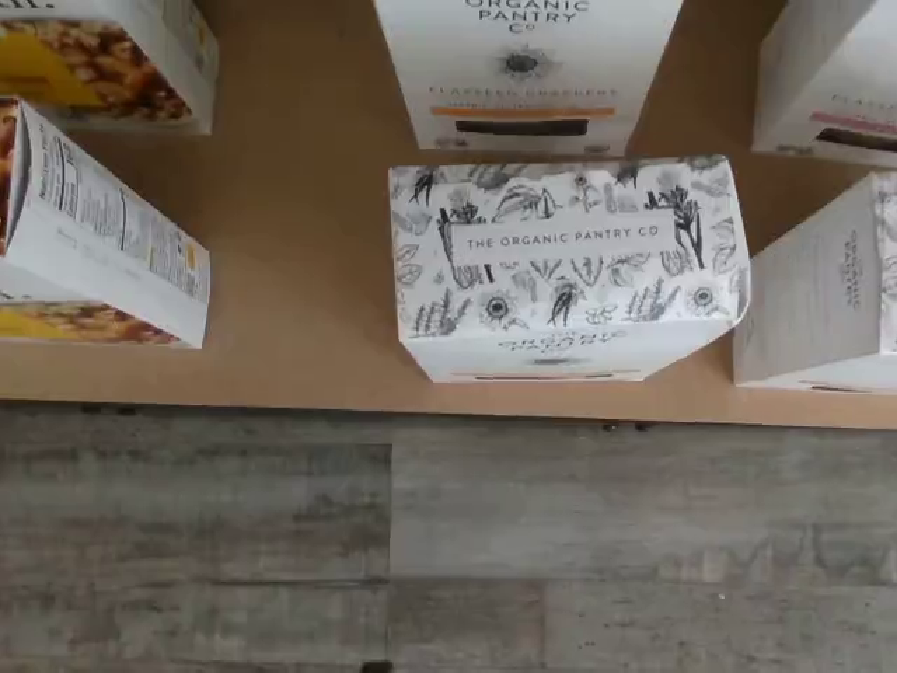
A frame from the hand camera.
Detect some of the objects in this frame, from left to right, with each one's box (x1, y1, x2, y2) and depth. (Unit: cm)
1. white yellow food box: [0, 100, 210, 348]; 33.7 cm
2. white yellow food box: [0, 0, 219, 133]; 41.4 cm
3. white yellow food box: [376, 0, 681, 156]; 39.1 cm
4. white patterned cardboard box: [390, 157, 750, 383]; 29.2 cm
5. white patterned cardboard box: [734, 174, 897, 393]; 34.4 cm
6. white yellow food box: [754, 0, 897, 167]; 38.4 cm

